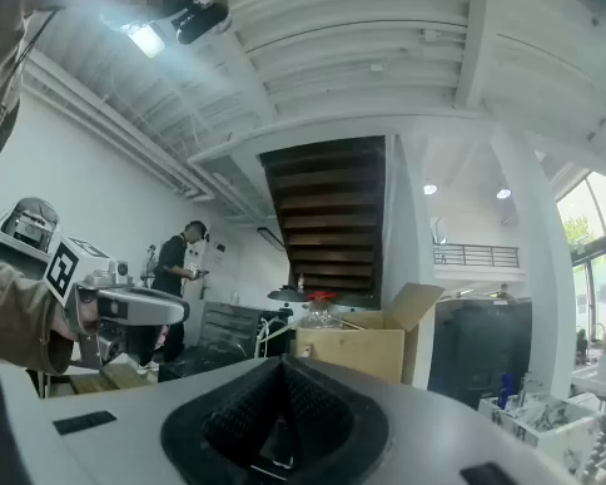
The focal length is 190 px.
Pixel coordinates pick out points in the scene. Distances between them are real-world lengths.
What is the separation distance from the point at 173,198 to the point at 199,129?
1.041 metres

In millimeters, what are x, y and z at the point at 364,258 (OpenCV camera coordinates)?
(837, 211, 2509)

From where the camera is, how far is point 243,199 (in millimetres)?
2711

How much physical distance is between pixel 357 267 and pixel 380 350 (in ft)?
6.423

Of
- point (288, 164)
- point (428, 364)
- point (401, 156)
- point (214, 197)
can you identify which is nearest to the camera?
point (428, 364)

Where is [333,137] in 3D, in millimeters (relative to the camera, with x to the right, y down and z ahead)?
(283, -939, 1602)

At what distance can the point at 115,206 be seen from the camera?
1.496 m

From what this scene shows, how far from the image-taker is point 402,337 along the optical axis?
2.516 feet

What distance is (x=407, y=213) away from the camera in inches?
55.92

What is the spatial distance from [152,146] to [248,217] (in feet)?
6.242

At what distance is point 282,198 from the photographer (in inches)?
93.18

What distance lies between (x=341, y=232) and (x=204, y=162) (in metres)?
1.893

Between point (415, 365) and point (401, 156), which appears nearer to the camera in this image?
point (415, 365)

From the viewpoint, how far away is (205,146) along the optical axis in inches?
77.03

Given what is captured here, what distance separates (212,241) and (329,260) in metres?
1.962

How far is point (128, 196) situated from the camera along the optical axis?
1636 mm

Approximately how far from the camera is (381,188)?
2005 millimetres

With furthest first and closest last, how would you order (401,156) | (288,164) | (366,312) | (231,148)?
1. (288,164)
2. (231,148)
3. (401,156)
4. (366,312)

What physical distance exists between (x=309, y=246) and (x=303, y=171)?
1.052m

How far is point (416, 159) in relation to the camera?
134.6 centimetres

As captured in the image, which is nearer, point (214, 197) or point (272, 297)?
point (272, 297)

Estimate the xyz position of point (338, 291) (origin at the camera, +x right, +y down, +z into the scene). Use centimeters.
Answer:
(55.7, 74.5, 284.2)
